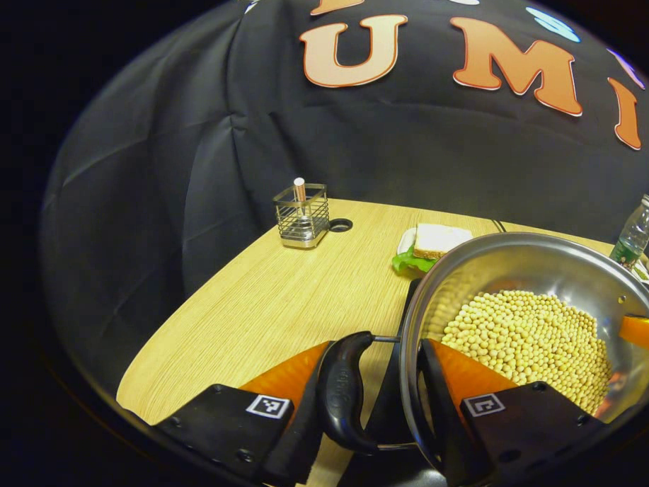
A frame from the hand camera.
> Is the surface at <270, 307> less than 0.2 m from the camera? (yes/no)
no
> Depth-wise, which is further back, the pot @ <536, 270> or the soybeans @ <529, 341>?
Looks like the pot.
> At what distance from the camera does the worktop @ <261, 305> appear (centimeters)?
Around 31 cm.
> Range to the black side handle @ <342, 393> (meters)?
0.08 m.
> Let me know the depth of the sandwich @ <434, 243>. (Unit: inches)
Approximately 13 in.
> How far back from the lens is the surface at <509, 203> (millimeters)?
About 458 mm from the camera.
